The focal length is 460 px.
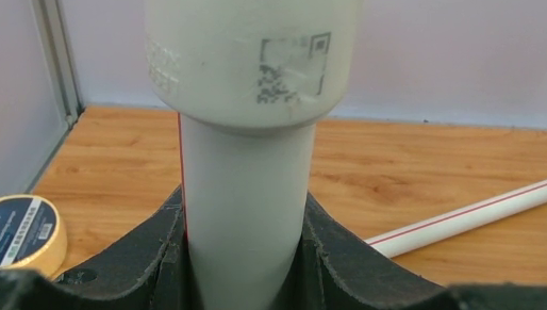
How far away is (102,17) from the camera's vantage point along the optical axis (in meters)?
0.65

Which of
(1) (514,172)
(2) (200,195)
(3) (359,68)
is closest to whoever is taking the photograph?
(2) (200,195)

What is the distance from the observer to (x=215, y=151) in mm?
75

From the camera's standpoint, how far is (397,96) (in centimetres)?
71.5

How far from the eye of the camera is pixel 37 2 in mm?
610

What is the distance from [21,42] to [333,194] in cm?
45.7

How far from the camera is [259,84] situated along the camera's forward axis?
2.48 inches

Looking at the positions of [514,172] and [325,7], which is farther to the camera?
[514,172]

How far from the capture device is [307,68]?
0.06 m

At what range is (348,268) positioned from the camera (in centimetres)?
8.4

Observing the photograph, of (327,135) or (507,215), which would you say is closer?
(507,215)

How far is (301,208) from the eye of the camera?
0.09 metres

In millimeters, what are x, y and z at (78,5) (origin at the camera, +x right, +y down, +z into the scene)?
(-282, -215, 637)

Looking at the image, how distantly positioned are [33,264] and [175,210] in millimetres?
384

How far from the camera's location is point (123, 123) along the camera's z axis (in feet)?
2.20

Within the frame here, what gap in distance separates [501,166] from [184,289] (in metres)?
0.63

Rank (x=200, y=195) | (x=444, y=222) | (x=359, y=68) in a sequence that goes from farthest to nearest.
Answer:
(x=359, y=68)
(x=444, y=222)
(x=200, y=195)

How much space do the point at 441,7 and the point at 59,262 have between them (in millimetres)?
571

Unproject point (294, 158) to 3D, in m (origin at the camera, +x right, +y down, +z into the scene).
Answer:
(0.003, 0.000, 0.080)

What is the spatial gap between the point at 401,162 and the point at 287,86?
1.940 feet

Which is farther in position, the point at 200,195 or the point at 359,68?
the point at 359,68

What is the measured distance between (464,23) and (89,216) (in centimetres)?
55.4

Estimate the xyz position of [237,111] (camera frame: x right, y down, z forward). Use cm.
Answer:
(-0.5, -0.6, 6.5)
